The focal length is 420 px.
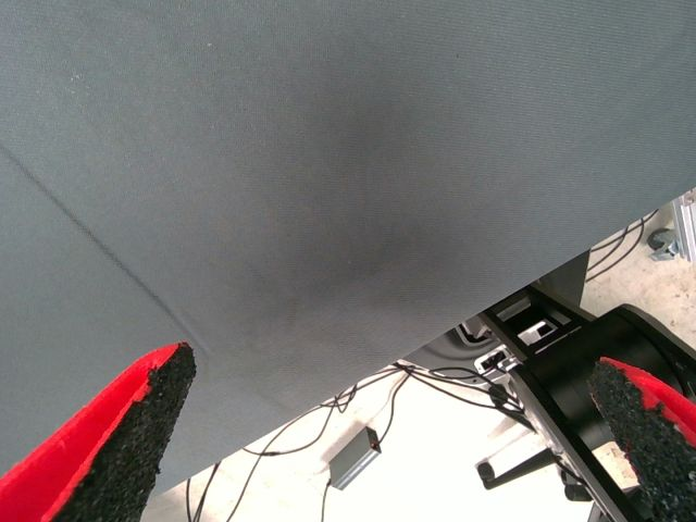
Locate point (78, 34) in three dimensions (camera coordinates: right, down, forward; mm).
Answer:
(-102, -86, 155)

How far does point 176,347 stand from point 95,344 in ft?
0.50

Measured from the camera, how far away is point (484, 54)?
0.18 metres

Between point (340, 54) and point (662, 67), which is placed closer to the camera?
point (340, 54)

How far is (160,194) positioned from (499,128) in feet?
0.52

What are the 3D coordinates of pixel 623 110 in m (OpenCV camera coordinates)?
(0.132, -0.076, 0.205)

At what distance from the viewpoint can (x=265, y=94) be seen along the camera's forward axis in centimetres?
17.5

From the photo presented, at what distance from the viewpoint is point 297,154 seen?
18.7 cm

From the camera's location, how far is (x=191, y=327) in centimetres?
21.3

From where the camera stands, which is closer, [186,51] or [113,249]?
[186,51]

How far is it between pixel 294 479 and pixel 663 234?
1.46 meters

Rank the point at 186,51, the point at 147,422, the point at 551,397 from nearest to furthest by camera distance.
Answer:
the point at 147,422
the point at 186,51
the point at 551,397

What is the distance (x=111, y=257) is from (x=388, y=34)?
0.16m

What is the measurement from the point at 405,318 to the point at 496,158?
0.10 m

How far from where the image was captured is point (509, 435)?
154.0 centimetres

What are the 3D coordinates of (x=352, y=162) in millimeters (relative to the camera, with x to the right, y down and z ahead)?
(-1, -47, 193)

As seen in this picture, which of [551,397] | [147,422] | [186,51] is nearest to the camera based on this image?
[147,422]

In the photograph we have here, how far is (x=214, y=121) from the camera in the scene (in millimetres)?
175

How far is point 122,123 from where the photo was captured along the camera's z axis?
0.17m

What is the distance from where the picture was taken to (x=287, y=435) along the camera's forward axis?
4.476 feet

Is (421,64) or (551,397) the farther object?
(551,397)

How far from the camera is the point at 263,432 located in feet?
0.82

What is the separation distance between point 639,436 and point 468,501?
1861mm
